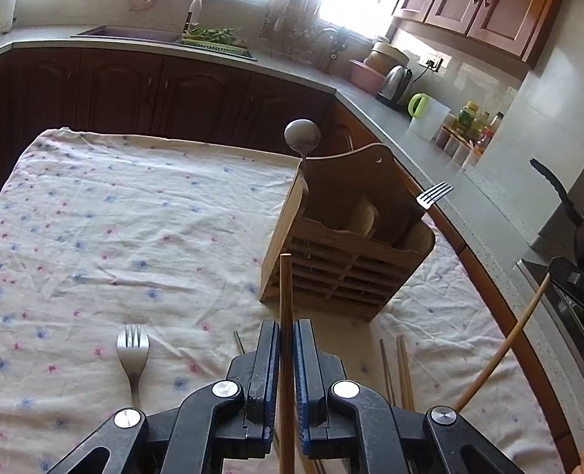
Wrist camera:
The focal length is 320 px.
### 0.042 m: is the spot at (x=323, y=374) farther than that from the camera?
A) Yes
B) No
A)

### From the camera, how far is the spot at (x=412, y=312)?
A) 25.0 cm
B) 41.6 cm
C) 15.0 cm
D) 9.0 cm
B)

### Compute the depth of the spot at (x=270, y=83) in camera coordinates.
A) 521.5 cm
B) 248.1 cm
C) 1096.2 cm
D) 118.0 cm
D)

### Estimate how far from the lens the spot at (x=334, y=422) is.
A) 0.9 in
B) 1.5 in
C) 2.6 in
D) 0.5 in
C)

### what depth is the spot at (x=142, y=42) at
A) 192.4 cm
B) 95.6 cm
B)

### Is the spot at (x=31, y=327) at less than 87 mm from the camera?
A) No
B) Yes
A)

